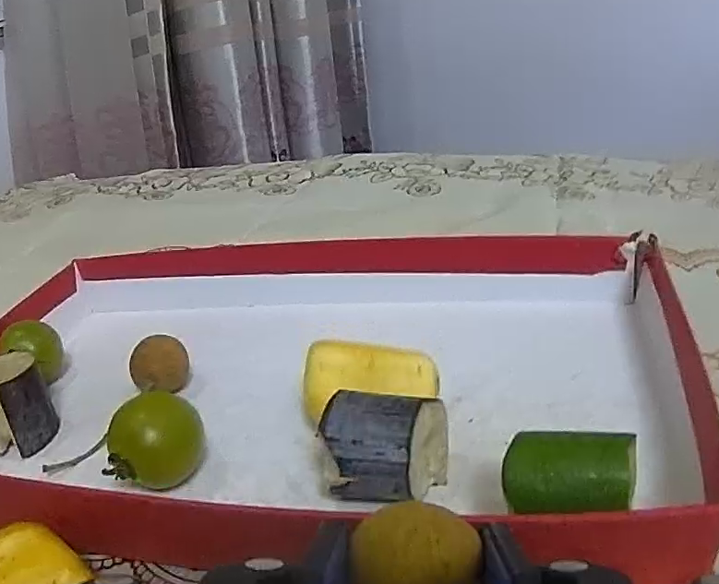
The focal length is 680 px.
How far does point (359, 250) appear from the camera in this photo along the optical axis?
341 millimetres

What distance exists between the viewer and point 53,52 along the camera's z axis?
86.8 cm

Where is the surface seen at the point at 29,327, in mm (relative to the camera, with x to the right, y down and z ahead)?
(-162, 14, 310)

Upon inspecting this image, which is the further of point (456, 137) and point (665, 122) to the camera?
point (456, 137)

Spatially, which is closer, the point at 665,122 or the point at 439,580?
the point at 439,580

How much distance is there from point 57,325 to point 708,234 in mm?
405

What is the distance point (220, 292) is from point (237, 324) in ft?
0.087

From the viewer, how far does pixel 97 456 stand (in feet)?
0.848

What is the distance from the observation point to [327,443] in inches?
8.14

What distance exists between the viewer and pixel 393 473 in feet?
0.659

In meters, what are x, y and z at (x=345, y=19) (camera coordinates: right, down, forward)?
(-0.033, -0.531, 1.267)

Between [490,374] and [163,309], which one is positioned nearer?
[490,374]

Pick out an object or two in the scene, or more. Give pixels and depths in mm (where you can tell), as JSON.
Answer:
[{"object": "little brown round fruit", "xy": [160, 362], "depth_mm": 282}, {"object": "red tray", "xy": [270, 517], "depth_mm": 165}, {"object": "round yellow fruit", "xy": [416, 555], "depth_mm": 119}, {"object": "bigger green tomato", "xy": [155, 440], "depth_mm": 219}, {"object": "eggplant chunk", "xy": [14, 403], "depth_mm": 255}, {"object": "small green fruit", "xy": [30, 346]}]

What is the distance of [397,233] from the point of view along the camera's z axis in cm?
45.2

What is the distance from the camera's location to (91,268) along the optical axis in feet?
1.255

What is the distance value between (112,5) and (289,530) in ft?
2.960

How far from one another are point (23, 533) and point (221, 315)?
0.189 meters

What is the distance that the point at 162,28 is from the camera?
91.7cm
